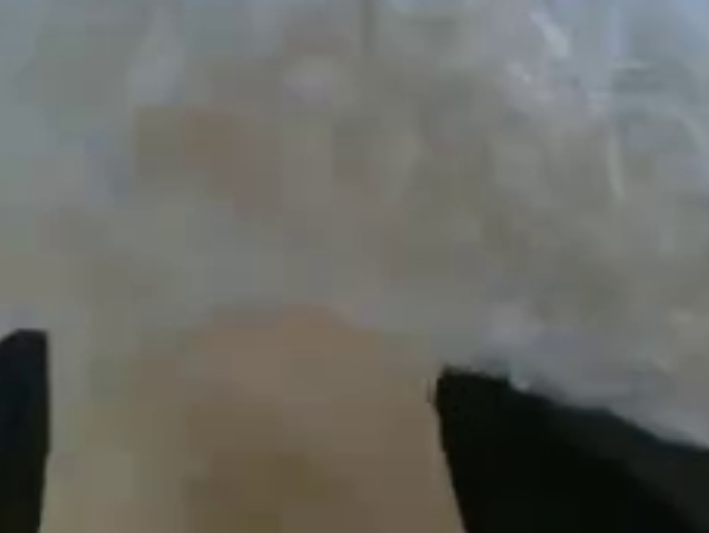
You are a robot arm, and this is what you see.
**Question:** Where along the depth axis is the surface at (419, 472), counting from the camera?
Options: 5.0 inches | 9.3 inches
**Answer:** 5.0 inches

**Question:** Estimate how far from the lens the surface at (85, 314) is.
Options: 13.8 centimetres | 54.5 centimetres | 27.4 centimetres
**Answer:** 13.8 centimetres

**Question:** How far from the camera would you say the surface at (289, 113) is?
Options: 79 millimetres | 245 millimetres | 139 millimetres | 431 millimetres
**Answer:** 139 millimetres

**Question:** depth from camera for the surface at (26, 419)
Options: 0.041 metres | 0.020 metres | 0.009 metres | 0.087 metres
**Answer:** 0.087 metres

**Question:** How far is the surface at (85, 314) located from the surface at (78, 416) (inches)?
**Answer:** 0.6 inches

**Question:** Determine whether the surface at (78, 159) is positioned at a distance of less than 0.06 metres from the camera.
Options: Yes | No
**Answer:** No

